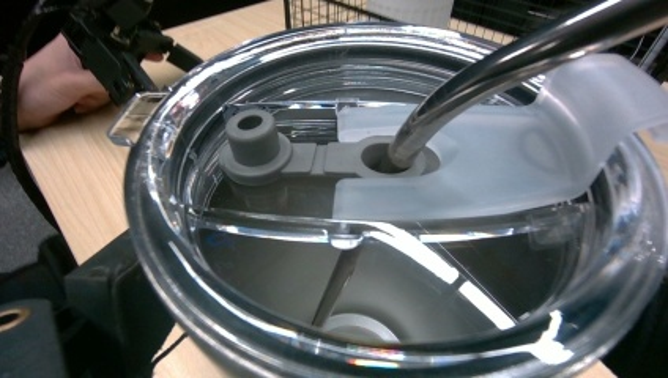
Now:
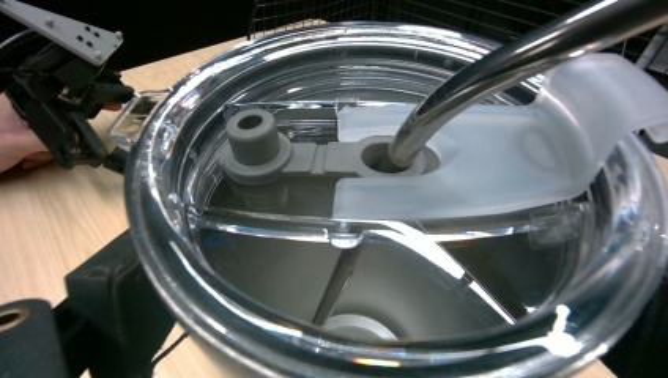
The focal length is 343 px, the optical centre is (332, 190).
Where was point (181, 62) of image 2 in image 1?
[211, 24]
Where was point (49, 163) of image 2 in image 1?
[99, 109]
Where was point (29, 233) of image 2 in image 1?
[90, 168]
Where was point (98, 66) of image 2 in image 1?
[147, 6]
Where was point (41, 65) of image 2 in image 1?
[95, 3]
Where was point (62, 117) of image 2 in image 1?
[115, 54]
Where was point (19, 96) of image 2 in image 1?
[76, 34]
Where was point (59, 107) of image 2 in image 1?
[111, 46]
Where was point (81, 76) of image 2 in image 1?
[132, 15]
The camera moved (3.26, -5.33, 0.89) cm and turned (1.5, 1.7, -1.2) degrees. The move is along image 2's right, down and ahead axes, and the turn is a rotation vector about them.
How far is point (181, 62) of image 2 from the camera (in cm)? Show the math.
In image 1: (211, 24)
Lens distortion: small
Corrected for the turn = (211, 24) rotated by (-1.5, -1.7, 1.2) degrees = (204, 31)
Shift in y = 31 - 62 = -31 px
Pixels from centre = 31 - 190 = -159 px
Depth = (focal length · move down - pixels from centre · move ahead) / shift = (343 · (-5.33) - (-159) · 0.89) / (-31) = (-1828.19 - (-141.51)) / (-31) = -1686.68 / (-31) = 54.4 cm
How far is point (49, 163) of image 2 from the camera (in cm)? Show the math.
In image 1: (99, 109)
Lens distortion: small
Corrected for the turn = (99, 109) rotated by (-1.5, -1.7, 1.2) degrees = (87, 112)
Shift in y = 112 - 163 = -51 px
Pixels from centre = 112 - 190 = -78 px
Depth = (focal length · move down - pixels from centre · move ahead) / shift = (343 · (-5.33) - (-78) · 0.89) / (-51) = (-1828.19 - (-69.42)) / (-51) = -1758.77 / (-51) = 34.5 cm
